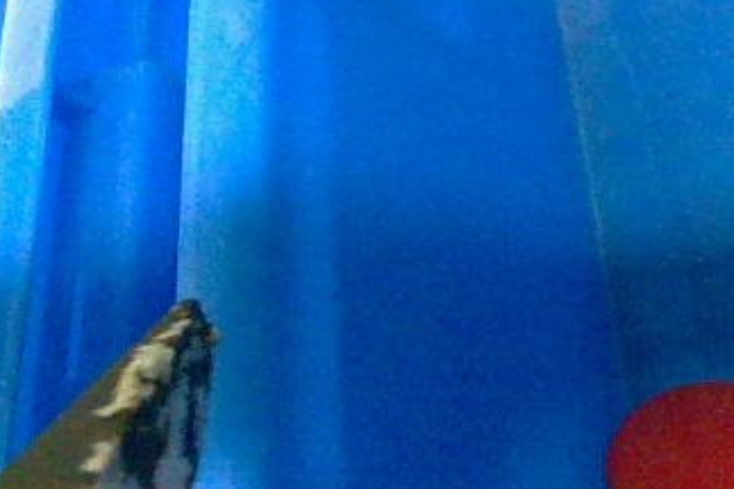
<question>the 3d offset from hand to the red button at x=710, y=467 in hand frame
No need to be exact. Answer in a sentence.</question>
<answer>To touch the red button at x=710, y=467, the robot must shift its gripper 28 millimetres right, 36 millimetres down and 10 millimetres forward.</answer>
